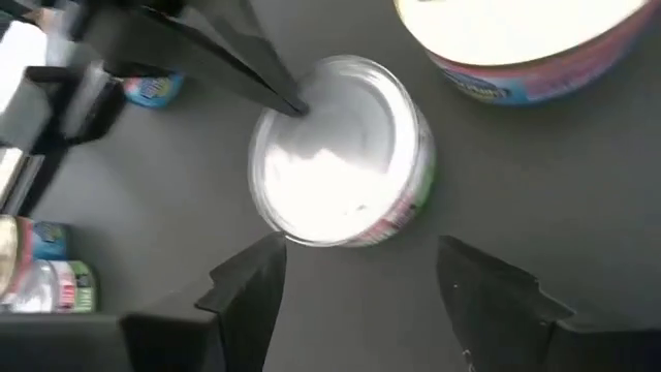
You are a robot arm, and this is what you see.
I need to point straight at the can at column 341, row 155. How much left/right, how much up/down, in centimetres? 0.7 cm left and 1.8 cm up.
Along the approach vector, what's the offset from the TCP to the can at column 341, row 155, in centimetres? ~4.4 cm.
